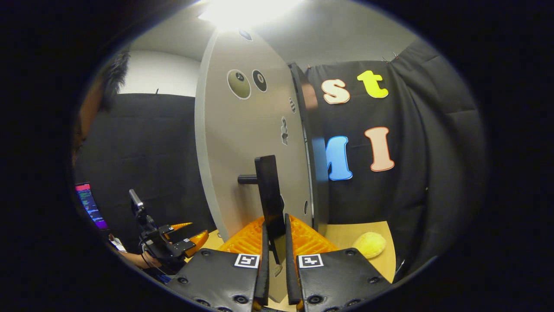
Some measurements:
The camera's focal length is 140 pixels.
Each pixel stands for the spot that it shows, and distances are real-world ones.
From the spot at (x=169, y=188) to the spot at (x=282, y=102) it is 96 cm.
From the cabinet door near (x=242, y=143) to the spot at (x=272, y=187) it is 7 cm.
From the spot at (x=365, y=212) to the spot at (x=249, y=110) it is 95 cm.
From the spot at (x=308, y=248) to the spot at (x=258, y=140) it is 15 cm.
From the camera's viewpoint, the closer of the spot at (x=365, y=212) and the cabinet door near (x=242, y=143) is the cabinet door near (x=242, y=143).
Along the camera's viewing axis, the spot at (x=272, y=187) is 12 cm out.
Of the two, the spot at (x=258, y=140) and the spot at (x=169, y=188), the one nearest the camera is the spot at (x=258, y=140).
Along the optical axis, the spot at (x=249, y=110) is offset behind the spot at (x=308, y=248) by 9 cm.
